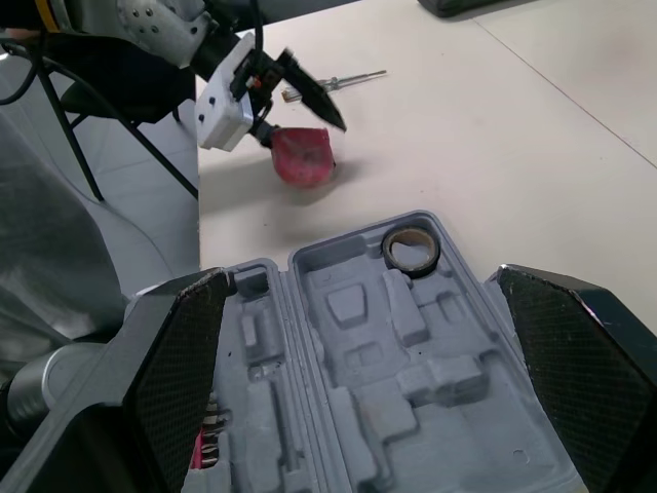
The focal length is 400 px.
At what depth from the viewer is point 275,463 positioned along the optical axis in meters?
0.224

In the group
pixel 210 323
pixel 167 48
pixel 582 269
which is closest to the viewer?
pixel 210 323

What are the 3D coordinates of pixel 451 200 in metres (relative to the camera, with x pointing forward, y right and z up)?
(0.345, 0.105, 0.038)

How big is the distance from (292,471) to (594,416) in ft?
0.645

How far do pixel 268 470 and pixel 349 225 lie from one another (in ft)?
0.651

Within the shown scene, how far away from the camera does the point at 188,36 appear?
33.2cm

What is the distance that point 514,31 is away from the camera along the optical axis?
513 mm

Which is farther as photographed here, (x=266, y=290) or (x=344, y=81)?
(x=344, y=81)

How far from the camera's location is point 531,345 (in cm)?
8.7

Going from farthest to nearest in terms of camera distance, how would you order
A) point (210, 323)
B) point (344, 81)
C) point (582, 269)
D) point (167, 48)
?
1. point (344, 81)
2. point (167, 48)
3. point (582, 269)
4. point (210, 323)

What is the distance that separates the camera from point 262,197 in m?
0.394

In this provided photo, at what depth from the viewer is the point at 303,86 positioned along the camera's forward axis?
1.181 ft

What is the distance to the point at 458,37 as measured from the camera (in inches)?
20.72

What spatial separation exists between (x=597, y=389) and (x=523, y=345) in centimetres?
2.5

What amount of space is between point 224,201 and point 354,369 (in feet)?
0.734

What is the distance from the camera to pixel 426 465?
220 millimetres

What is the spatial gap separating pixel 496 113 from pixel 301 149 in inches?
8.26

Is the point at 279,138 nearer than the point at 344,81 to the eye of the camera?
Yes

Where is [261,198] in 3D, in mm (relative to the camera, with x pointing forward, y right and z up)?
(394, -68, 46)

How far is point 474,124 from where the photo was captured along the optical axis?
15.97 inches

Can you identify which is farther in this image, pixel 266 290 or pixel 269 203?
pixel 269 203

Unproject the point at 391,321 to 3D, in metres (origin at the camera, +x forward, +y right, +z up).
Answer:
(0.278, 0.043, -0.053)

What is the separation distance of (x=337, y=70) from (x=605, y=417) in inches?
20.78
